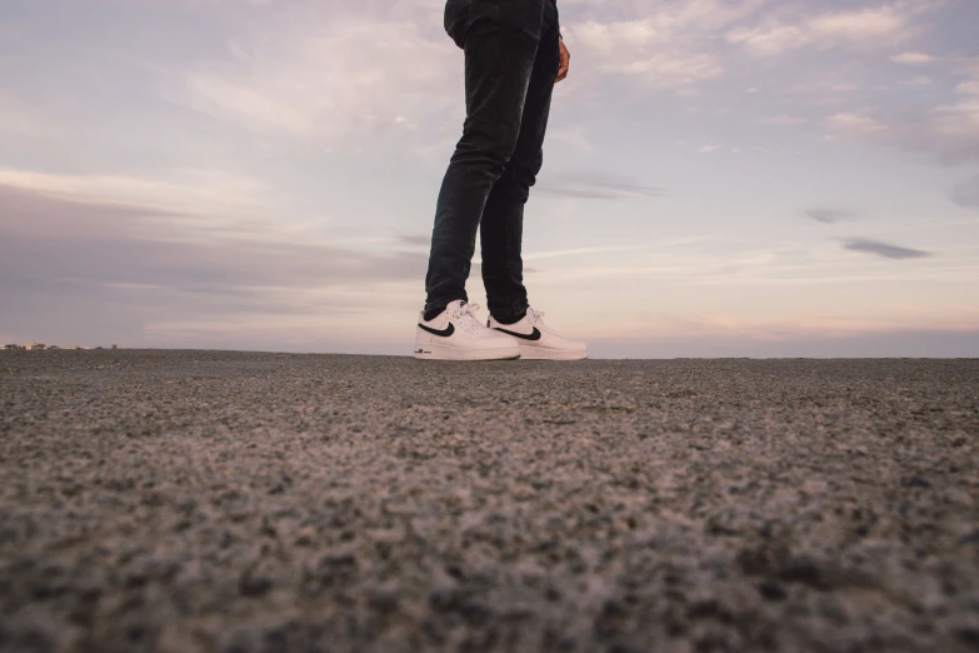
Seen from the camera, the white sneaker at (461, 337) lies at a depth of 101 in.
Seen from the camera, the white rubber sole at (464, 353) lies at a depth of 100 in.
